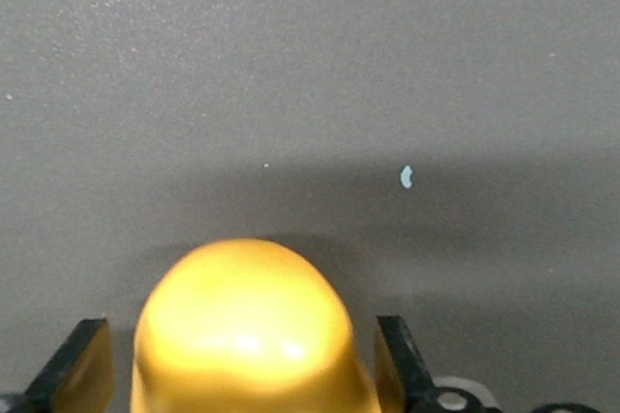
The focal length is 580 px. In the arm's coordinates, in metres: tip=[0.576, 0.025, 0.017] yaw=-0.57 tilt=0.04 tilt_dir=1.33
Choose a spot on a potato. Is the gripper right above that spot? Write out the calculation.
Potato: pixel (248, 350)
Going straight down, the gripper lands at: (244, 366)
Error right in the picture ≈ 0.005 m
Error up in the picture ≈ 0.020 m
Picture right, in the arm's axes = (cos(yaw), sin(yaw)) = (cos(-0.57), sin(-0.57)) = (0.842, -0.540)
Picture up, in the arm's axes = (-sin(yaw), cos(yaw)) = (0.540, 0.842)
Move = error right × picture right + error up × picture up = 0.005 × (0.842, -0.540) + 0.020 × (0.540, 0.842) = (0.015, 0.014) m
Target = tip + move = (0.576, 0.025) + (0.015, 0.014) = (0.591, 0.039) m
Distance to move = √(0.015² + 0.014²) = 0.021 m
Lined up (within 0.02 m)? 0.021 ≥ 0.02, so no
